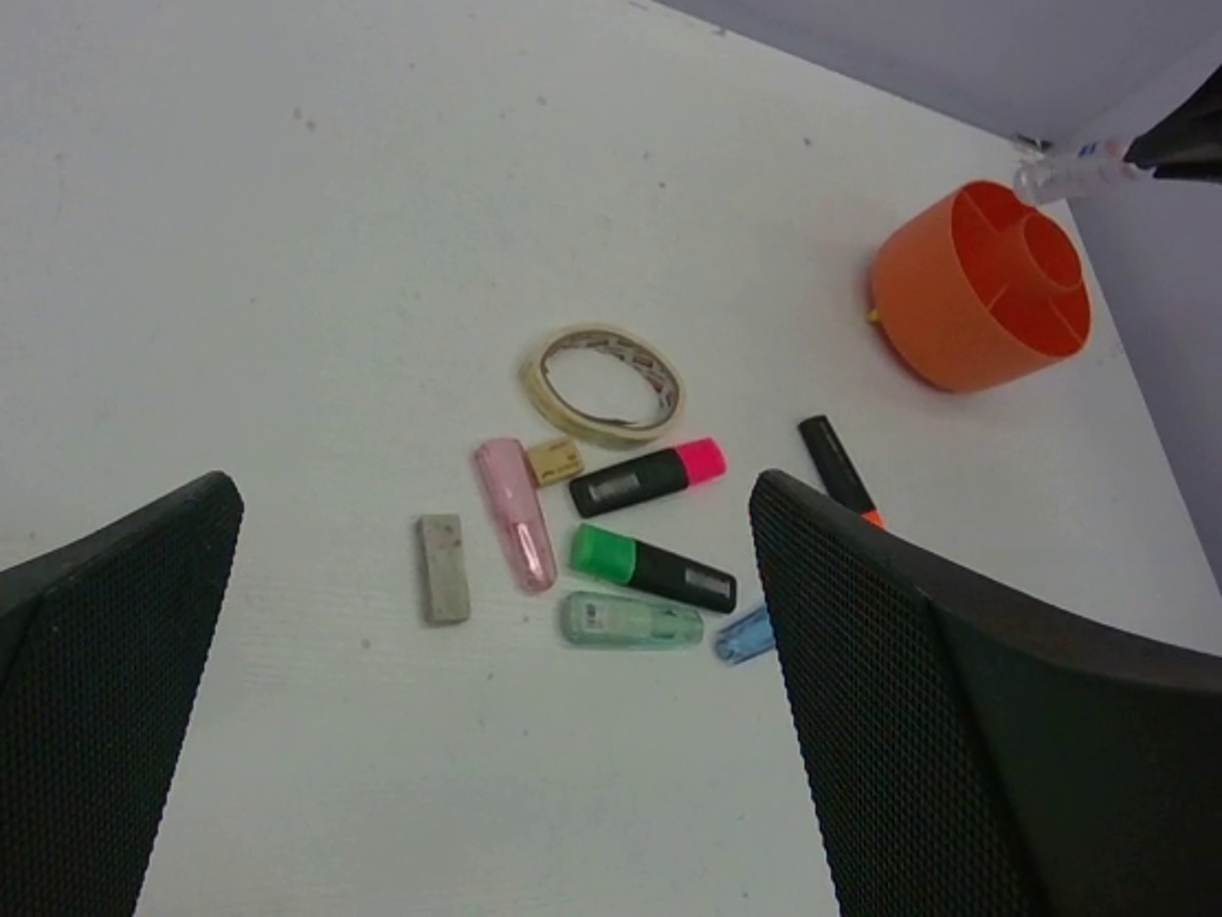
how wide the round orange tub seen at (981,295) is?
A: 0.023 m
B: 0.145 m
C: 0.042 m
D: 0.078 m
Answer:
B
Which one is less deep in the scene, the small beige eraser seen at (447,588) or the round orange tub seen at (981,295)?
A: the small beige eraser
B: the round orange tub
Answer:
A
